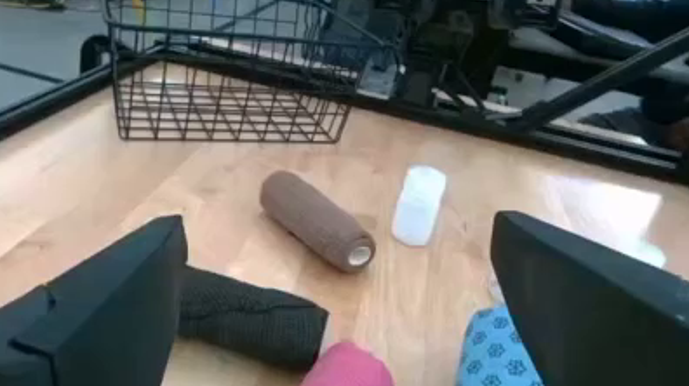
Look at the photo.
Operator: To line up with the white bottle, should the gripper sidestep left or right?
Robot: right
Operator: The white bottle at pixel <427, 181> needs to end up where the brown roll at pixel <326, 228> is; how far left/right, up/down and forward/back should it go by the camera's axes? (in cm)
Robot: left: 8.4 cm; down: 3.0 cm; back: 4.3 cm
